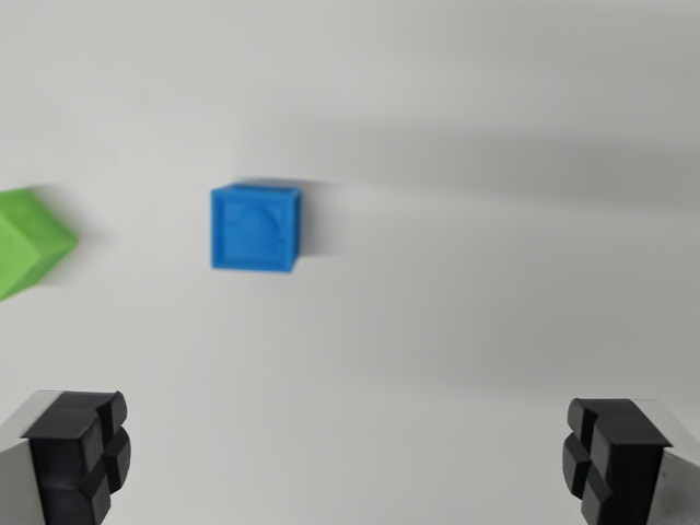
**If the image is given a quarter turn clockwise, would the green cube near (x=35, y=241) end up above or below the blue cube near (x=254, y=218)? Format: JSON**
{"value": "above"}

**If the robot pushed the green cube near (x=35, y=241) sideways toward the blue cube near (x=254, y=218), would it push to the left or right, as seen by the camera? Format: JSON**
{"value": "right"}

